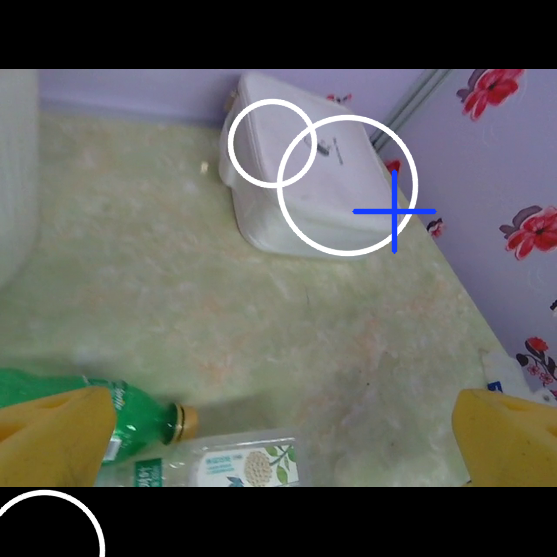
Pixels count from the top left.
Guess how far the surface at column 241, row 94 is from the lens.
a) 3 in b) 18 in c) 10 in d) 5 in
b)
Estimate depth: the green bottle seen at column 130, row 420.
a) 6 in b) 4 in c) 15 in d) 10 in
d)
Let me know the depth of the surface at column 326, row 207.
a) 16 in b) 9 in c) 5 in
a)
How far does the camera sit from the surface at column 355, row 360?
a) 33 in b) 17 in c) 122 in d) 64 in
b)
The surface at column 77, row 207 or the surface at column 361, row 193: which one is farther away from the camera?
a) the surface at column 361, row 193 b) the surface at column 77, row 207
a)
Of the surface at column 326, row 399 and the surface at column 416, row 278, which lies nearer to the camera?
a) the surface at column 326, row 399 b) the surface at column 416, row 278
a)
